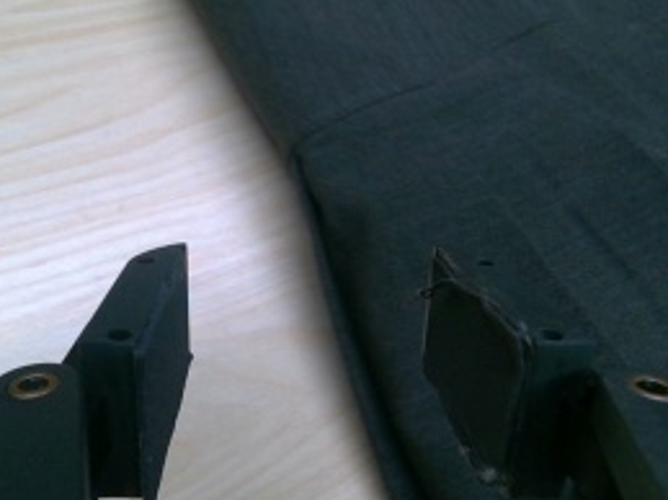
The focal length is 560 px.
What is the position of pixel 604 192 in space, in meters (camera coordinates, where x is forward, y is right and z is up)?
(0.243, 0.109, 0.023)

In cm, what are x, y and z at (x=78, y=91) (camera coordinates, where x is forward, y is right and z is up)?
(20.6, -9.8, 6.1)

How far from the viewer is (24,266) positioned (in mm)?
168

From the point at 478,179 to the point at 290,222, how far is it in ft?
0.256

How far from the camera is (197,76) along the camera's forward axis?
225mm

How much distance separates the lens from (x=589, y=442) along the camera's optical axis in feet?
0.245

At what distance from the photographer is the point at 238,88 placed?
0.740 feet

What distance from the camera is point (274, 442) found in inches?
6.44

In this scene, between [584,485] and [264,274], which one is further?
[264,274]

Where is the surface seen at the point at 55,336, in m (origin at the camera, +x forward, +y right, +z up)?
(0.160, -0.085, -0.026)

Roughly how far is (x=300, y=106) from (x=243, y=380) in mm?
108

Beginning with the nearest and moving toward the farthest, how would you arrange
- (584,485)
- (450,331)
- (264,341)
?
(584,485) → (450,331) → (264,341)

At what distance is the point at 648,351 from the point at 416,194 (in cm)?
9.8

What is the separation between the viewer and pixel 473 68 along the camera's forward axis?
259 millimetres

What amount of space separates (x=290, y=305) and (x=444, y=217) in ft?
0.220

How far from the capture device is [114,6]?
233mm

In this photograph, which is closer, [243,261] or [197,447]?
[197,447]

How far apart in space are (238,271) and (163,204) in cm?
3.6

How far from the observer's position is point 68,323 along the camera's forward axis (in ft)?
0.535

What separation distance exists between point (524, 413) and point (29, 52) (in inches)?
8.65

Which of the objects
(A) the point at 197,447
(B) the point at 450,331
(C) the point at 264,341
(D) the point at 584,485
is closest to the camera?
(D) the point at 584,485

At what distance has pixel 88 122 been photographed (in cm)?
20.1

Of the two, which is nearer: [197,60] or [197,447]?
[197,447]
